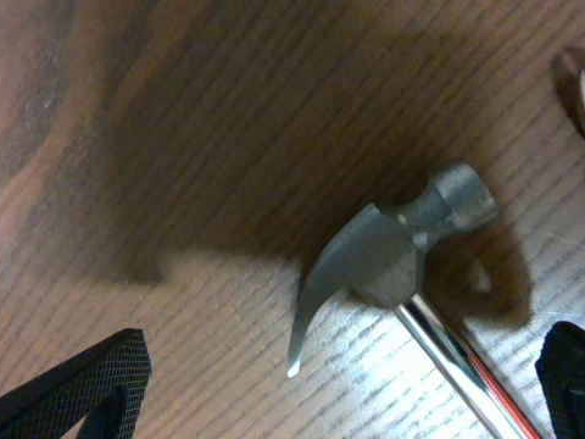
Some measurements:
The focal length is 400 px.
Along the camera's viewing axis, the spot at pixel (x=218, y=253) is 12 centimetres out.
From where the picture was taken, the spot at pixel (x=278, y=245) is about 11 centimetres away.
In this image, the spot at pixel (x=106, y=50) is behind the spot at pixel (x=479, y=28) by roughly 2 centimetres.
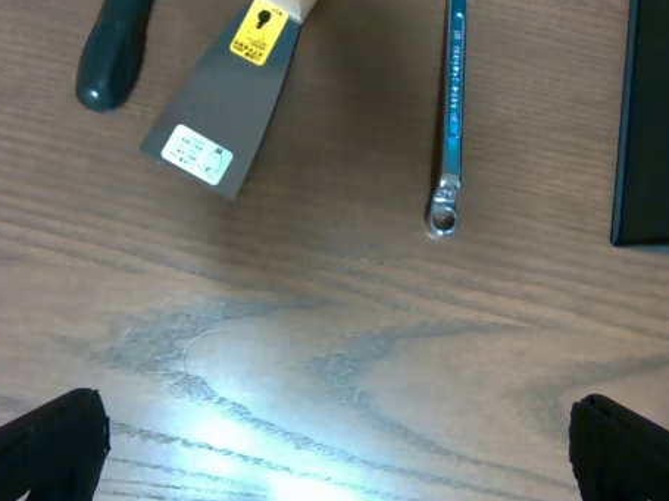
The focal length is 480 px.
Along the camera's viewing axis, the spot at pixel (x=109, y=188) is 23 centimetres out.
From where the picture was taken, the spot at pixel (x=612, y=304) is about 25 centimetres away.
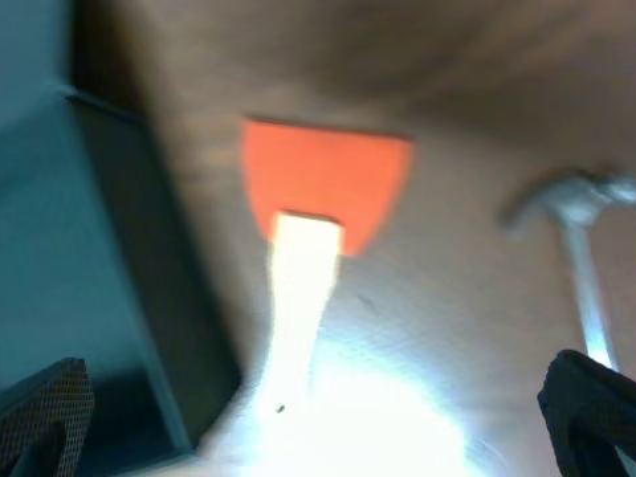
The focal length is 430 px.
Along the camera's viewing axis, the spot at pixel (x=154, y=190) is 25 centimetres out.
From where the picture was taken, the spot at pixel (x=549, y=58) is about 24 centimetres away.
